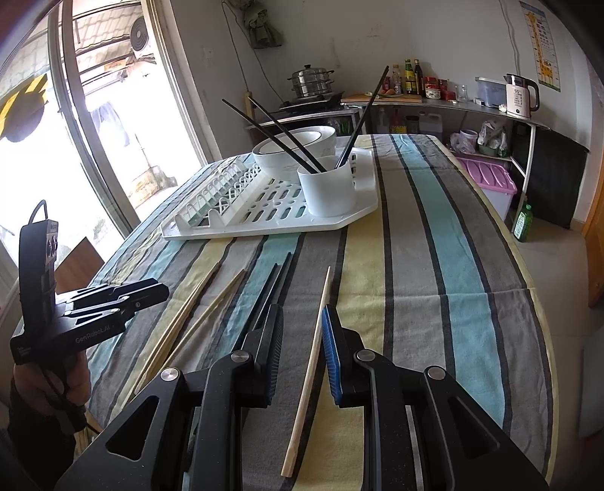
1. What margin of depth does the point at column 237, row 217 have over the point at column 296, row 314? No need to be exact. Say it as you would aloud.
Fifteen centimetres
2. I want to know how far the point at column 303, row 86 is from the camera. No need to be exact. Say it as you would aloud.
One hundred fifteen centimetres
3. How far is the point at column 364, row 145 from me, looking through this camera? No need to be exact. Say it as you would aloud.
Fifty centimetres
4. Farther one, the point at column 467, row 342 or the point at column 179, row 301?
The point at column 179, row 301
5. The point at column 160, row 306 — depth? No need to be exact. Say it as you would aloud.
Twenty-six centimetres
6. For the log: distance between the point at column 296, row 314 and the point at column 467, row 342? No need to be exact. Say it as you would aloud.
Fifteen centimetres
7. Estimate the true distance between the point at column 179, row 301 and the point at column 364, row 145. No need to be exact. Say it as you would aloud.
Fifty centimetres
